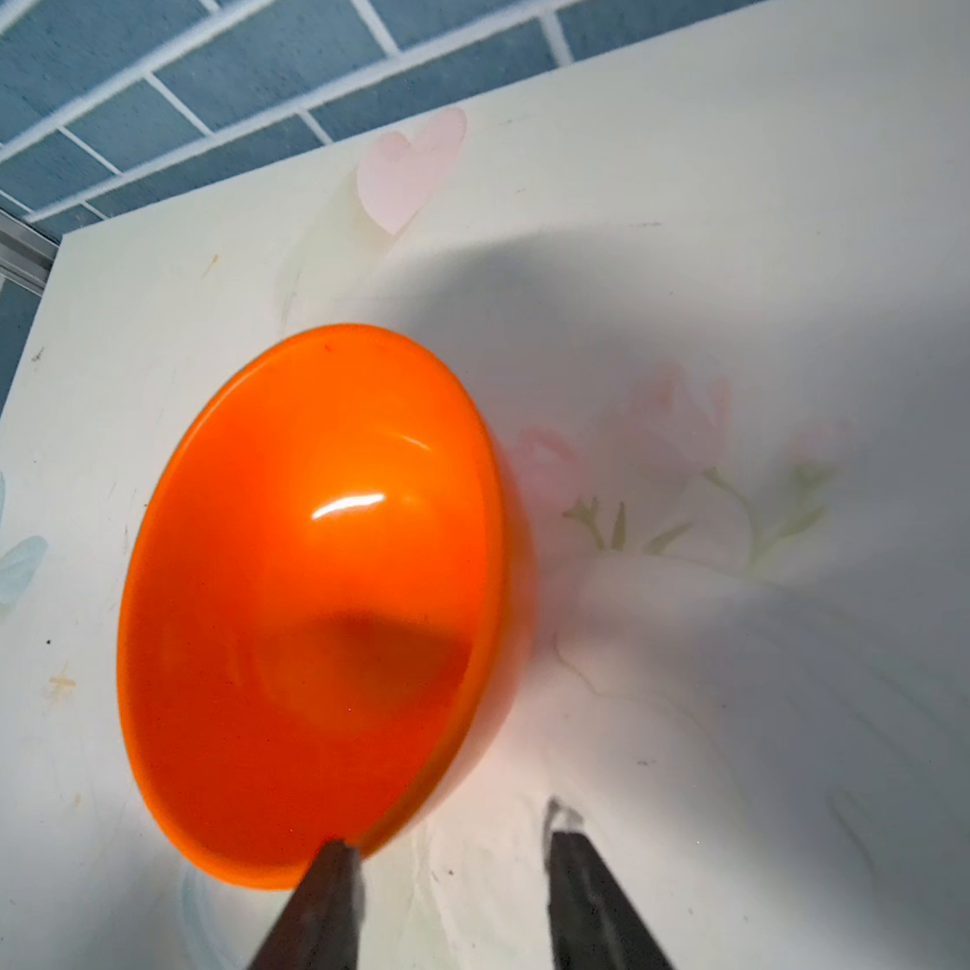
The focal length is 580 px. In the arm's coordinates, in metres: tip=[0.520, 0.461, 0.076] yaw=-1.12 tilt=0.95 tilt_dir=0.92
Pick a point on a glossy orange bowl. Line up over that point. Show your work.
Glossy orange bowl: at (328, 613)
Spot straight below the gripper: (558, 826)
Offset right in the image: about -0.057 m
Offset up in the image: about 0.049 m
Image right, in the arm's axes = (cos(yaw), sin(yaw)) = (cos(-1.12), sin(-1.12)) = (0.436, -0.900)
Image up, in the arm's axes = (-sin(yaw), cos(yaw)) = (0.900, 0.436)
Move = offset right * image right + offset up * image up = -0.057 * (0.436, -0.900) + 0.049 * (0.900, 0.436) = (0.019, 0.073) m
New position = tip + move = (0.520, 0.461) + (0.019, 0.073) = (0.539, 0.534) m
Length of the move = sqrt(0.019^2 + 0.073^2) = 0.075 m
Lined up already (within 0.02 m)? 0.075 >= 0.02, so no
